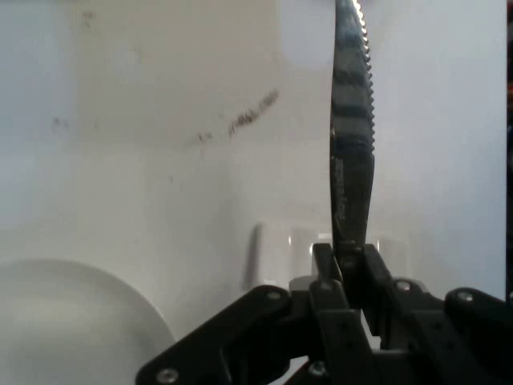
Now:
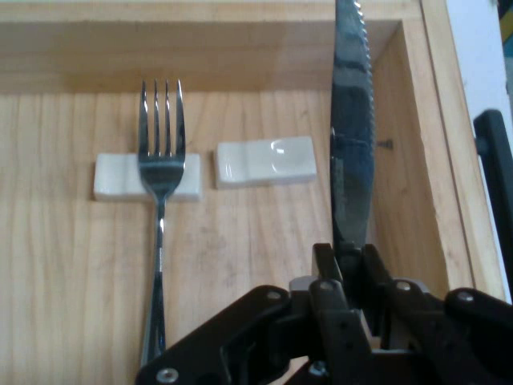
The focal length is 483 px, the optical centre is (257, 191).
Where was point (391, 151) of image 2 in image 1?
out of view
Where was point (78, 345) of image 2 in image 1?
out of view
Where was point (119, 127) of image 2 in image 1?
out of view
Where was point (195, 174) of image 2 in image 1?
out of view
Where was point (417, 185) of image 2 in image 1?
out of view
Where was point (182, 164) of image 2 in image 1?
out of view
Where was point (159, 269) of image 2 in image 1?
out of view
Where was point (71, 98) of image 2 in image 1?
out of view
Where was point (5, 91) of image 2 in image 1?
out of view
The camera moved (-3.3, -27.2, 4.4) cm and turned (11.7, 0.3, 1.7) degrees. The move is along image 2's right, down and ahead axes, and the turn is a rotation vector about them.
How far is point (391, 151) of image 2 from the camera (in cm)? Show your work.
In image 1: out of view, so can't triangulate
Estimated depth: about 35.5 cm
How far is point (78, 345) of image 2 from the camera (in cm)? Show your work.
In image 1: out of view, so can't triangulate
Estimated depth: about 33.3 cm
